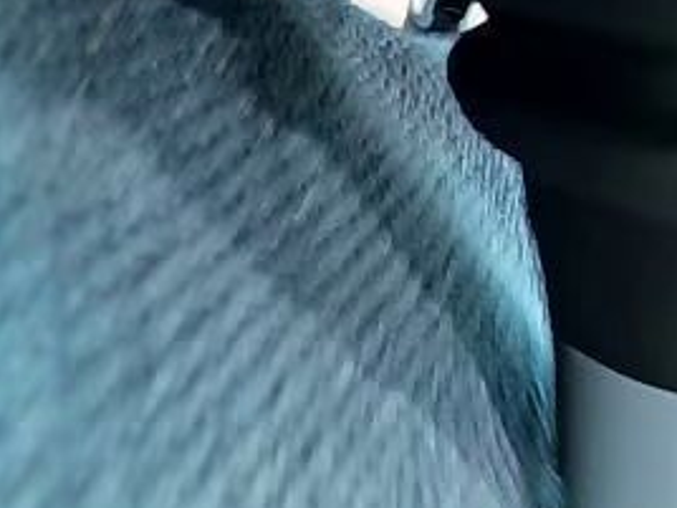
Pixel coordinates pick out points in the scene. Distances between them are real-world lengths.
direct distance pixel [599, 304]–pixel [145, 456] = 40 mm
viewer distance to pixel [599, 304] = 70 mm
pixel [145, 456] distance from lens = 62 mm
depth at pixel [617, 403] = 74 mm
